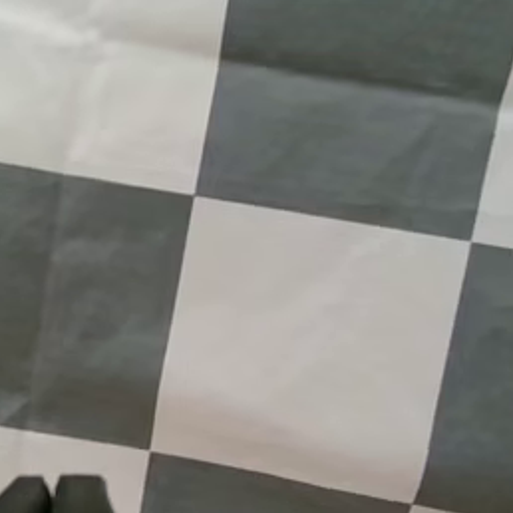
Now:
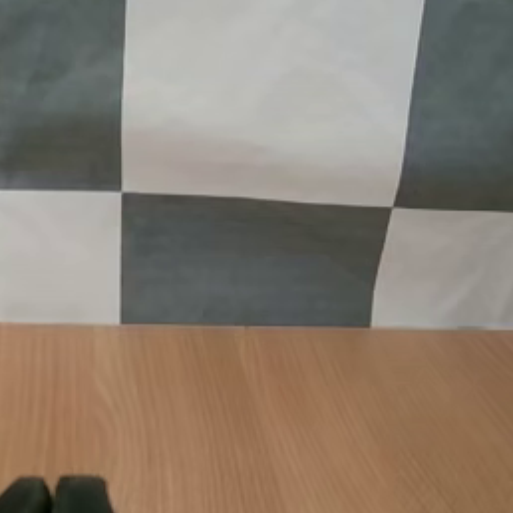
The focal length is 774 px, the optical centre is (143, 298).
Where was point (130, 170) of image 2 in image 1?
[160, 432]
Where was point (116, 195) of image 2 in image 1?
[144, 454]
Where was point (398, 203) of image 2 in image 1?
[418, 501]
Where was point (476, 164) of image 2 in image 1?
[495, 474]
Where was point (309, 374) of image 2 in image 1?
out of view
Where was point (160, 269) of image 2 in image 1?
out of view
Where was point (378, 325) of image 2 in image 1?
out of view
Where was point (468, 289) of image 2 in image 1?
out of view
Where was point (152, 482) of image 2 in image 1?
out of view
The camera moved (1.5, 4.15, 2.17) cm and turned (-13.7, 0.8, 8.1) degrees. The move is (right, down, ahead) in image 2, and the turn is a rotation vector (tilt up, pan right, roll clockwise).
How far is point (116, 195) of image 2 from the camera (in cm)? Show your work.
In image 1: (144, 454)
Lens distortion: small
Without the rotation = (144, 454) rotated by (13.7, -0.8, -8.1) degrees = (142, 267)
Parallax in y = 267 - 195 = 72 px
Pixels from centre = 267 - 298 = -31 px
Depth = (focal length · move down - pixels from centre · move ahead) / parallax = (774 · 4.15 - (-31) · 2.17) / 72 = (3212.1 - (-67.27)) / 72 = 3279.37 / 72 = 45.5 cm
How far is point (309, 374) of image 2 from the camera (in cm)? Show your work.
In image 1: out of view, so can't triangulate
Depth ≈ 42.9 cm
